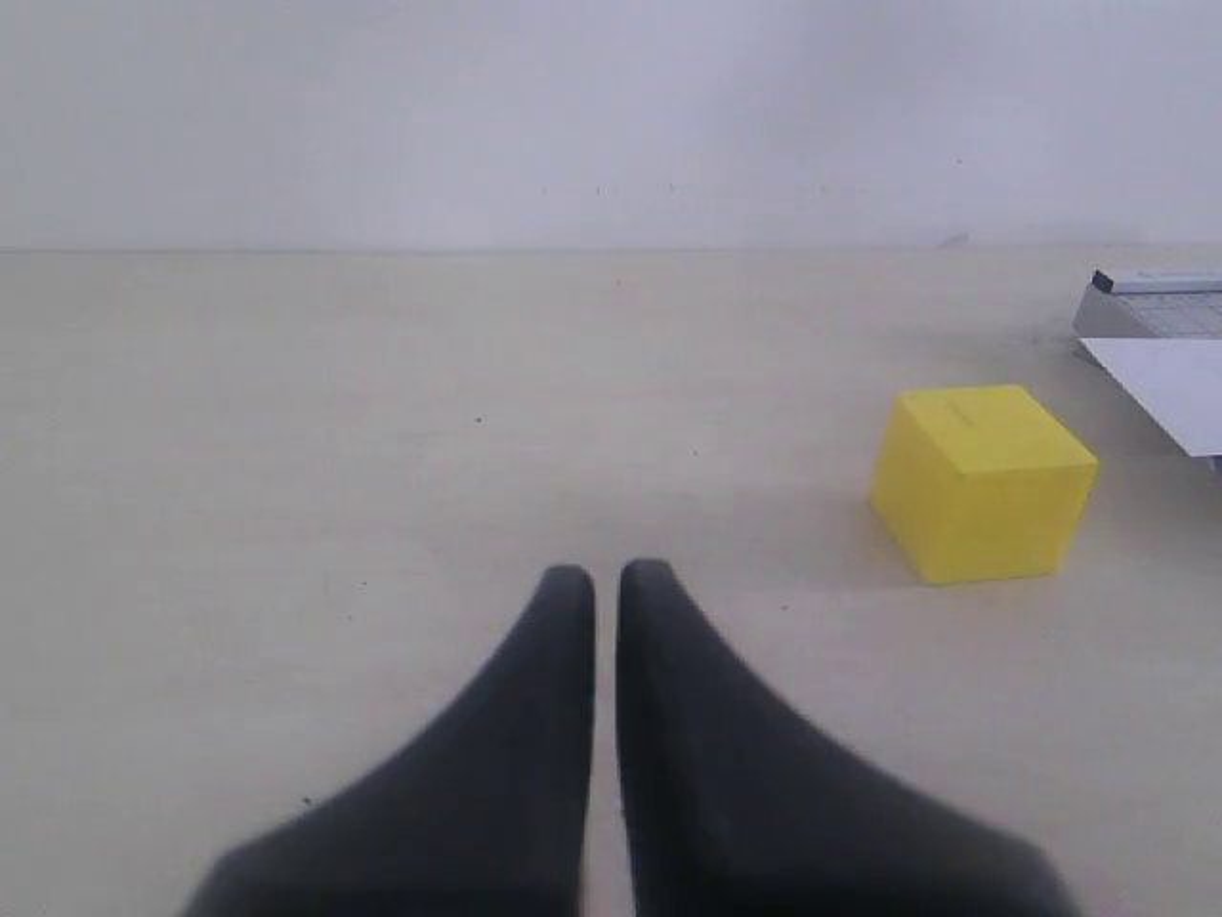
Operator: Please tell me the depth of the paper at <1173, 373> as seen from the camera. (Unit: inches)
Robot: 19.2 in
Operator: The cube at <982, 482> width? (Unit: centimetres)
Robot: 9.1 cm
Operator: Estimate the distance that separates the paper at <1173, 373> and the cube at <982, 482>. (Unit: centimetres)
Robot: 19.6 cm
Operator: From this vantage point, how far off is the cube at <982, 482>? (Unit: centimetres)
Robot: 36.5 cm
